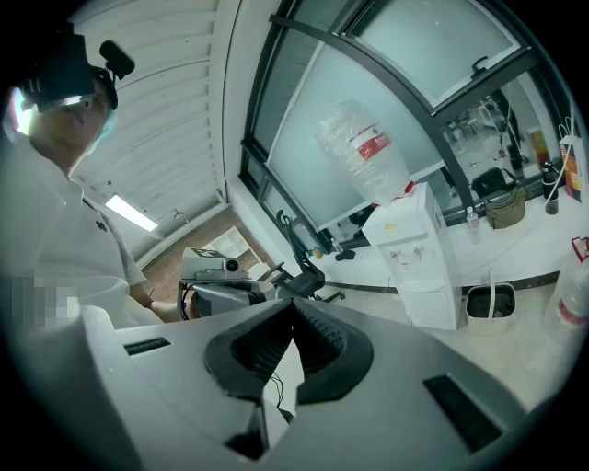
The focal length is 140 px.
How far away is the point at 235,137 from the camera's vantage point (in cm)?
173.2

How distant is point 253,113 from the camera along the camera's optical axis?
4.769 ft

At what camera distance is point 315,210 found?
5.777 feet

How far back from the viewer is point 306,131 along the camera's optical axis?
117.0cm

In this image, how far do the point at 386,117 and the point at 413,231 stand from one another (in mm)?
833

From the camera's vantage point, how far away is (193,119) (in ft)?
3.997

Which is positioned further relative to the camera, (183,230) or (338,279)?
(183,230)

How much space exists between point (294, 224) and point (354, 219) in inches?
41.00

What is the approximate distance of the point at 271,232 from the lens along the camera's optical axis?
263.0 cm

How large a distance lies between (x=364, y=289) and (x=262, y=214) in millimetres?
2111

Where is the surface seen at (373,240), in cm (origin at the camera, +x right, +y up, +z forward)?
(36.8, -3.7, 58.9)

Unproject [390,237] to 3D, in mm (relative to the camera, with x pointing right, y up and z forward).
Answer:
(406, -22, 512)

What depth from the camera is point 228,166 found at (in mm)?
2263

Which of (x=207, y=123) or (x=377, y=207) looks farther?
(x=207, y=123)

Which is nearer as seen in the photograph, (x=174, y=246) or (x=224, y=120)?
(x=224, y=120)

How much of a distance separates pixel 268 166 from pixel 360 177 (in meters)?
1.668

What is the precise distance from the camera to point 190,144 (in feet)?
4.952

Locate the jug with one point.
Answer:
(574, 295)
